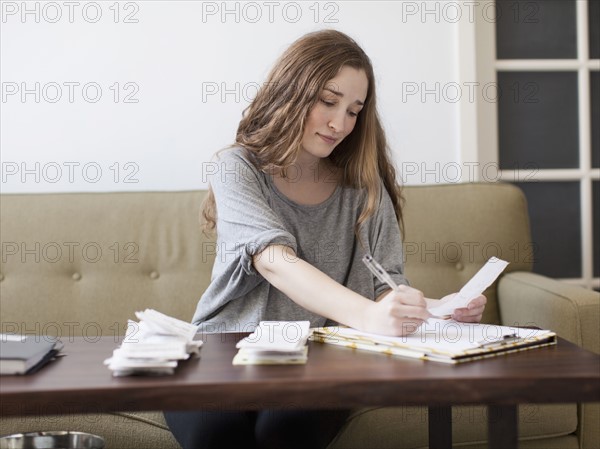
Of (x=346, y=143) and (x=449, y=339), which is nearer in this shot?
(x=449, y=339)

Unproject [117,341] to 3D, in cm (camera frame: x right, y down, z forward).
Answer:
(-33, 21, 140)

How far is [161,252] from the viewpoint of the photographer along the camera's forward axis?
7.08 ft

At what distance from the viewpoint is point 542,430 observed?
171 cm

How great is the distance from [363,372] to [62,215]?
51.6 inches

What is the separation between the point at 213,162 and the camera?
2.47m

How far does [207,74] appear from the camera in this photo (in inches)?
97.2

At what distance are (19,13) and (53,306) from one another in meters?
0.97

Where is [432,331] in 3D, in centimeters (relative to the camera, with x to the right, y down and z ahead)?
(23, 19, 136)

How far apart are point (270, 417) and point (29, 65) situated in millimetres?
1563

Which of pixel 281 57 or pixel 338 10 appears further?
pixel 338 10

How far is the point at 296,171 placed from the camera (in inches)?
70.4

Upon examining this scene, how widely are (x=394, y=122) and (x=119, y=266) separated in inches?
39.6

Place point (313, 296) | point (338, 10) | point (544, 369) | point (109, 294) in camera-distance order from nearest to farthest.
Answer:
point (544, 369) → point (313, 296) → point (109, 294) → point (338, 10)

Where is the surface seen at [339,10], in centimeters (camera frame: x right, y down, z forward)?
(13, -69, 252)

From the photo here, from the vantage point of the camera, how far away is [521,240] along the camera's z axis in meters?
2.29

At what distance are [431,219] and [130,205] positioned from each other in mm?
861

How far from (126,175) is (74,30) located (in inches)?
19.0

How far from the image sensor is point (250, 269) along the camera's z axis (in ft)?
5.12

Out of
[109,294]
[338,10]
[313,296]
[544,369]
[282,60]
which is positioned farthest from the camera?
[338,10]

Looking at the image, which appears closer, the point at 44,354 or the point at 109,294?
the point at 44,354

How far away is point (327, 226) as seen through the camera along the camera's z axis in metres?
1.75

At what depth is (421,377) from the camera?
1.04 metres
